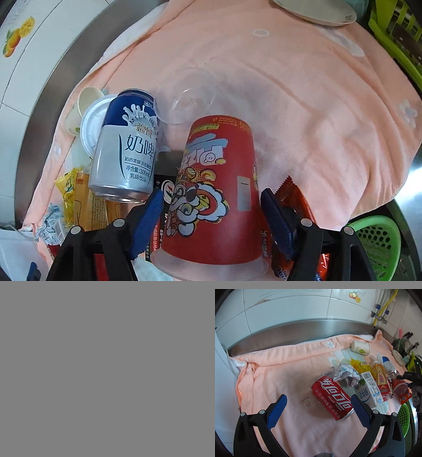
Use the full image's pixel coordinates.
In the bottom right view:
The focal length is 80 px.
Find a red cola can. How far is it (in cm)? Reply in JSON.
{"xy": [331, 396], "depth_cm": 16.4}
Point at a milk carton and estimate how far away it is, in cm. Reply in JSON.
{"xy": [368, 389], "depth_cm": 18.2}
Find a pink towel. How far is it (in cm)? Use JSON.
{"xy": [279, 379], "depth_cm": 23.3}
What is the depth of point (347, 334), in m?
0.376
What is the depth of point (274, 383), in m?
0.223
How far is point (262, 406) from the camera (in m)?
0.173
